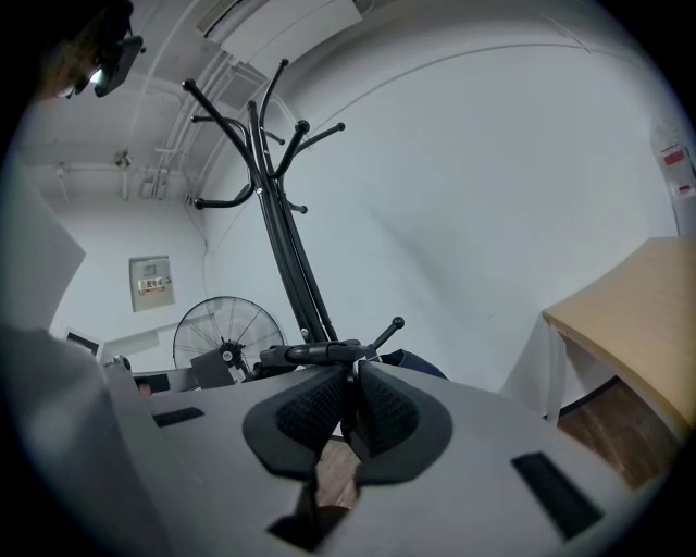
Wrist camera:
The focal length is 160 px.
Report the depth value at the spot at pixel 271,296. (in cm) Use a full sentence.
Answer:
In this image, the depth of the spot at pixel 271,296 is roughly 118.5 cm.
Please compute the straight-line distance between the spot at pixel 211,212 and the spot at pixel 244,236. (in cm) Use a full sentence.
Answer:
The 3D distance between the spot at pixel 211,212 and the spot at pixel 244,236 comes to 98.6 cm.
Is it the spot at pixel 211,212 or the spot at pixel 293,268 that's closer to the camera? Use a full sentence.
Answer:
Looking at the spot at pixel 211,212 and the spot at pixel 293,268, the camera sits closer to the spot at pixel 293,268.
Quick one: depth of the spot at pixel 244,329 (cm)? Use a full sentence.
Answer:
The camera depth at the spot at pixel 244,329 is 106.3 cm.
